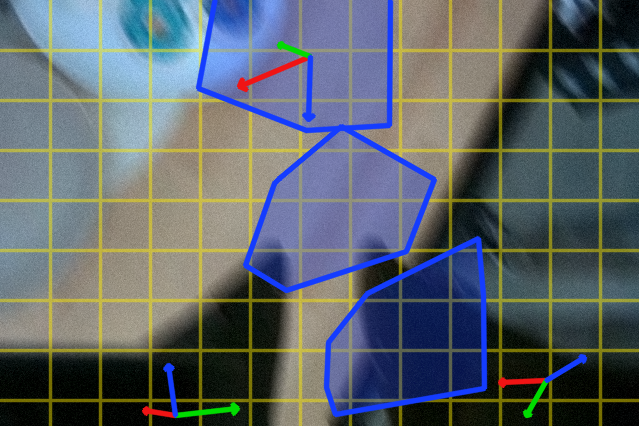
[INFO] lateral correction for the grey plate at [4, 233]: Left.
